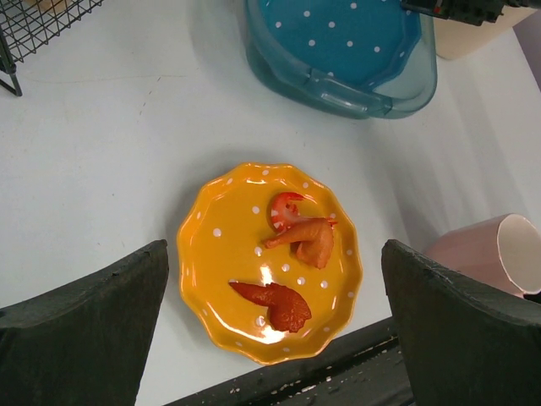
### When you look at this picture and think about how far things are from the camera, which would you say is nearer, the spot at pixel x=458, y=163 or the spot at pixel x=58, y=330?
The spot at pixel x=58, y=330.

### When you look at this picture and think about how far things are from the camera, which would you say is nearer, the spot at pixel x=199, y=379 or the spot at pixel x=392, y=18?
The spot at pixel x=199, y=379.

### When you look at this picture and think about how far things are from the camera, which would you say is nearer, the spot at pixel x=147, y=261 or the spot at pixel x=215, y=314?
The spot at pixel x=147, y=261.

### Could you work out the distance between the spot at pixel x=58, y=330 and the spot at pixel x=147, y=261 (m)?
Approx. 0.051 m.

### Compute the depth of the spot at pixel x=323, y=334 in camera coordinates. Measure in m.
Approx. 0.361 m.

